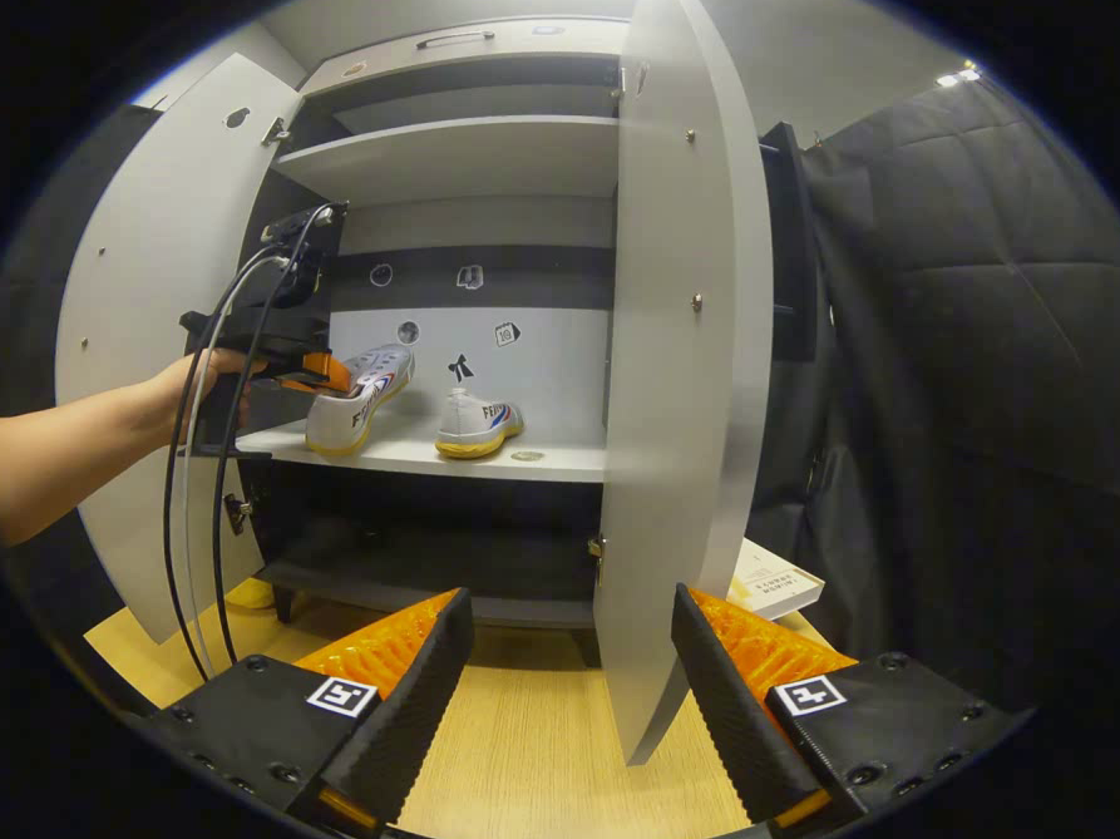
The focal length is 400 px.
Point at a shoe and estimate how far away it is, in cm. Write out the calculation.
Pixel: (479, 422)
Edges: (442, 417), (505, 439)
Size in the image = sqrt((505 - 442)^2 + (439 - 417)^2) = 67 px
True size ≈ 7.0 cm
Depth = focal length * true size / size in the image = 400 * 7.0 / 67 = 41.8 cm
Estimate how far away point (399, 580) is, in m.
0.43
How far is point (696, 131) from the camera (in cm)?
12.5
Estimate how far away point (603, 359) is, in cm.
64.0
